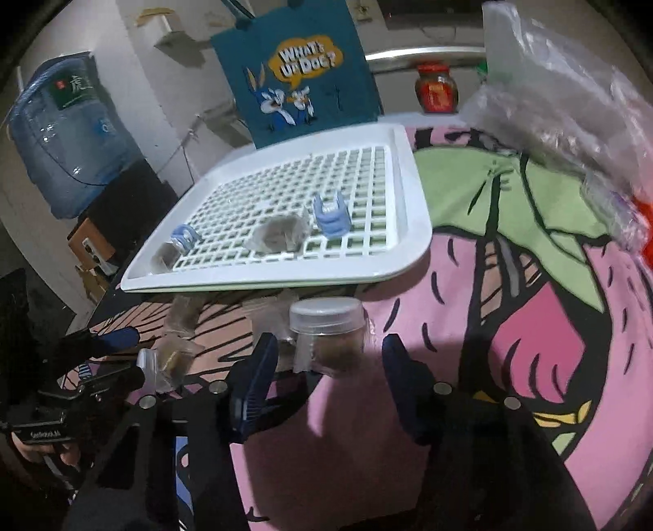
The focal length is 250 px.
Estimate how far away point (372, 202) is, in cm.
20.0
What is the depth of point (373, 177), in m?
0.23
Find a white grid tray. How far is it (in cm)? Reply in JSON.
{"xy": [368, 163], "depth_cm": 25.3}
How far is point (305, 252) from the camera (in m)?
0.18
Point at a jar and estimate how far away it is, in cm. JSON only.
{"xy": [436, 89], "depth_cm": 32.5}
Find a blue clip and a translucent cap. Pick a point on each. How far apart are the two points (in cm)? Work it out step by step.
Blue clip: at (334, 224), depth ~ 17.3 cm
Translucent cap: at (323, 316), depth ~ 12.0 cm
Gap across the image ~ 5.6 cm
Depth gap = 17.3 - 12.0 = 5.3 cm
Total distance = sqrt(gap across the image**2 + depth gap**2) = sqrt(5.6**2 + 5.3**2) = 7.7 cm
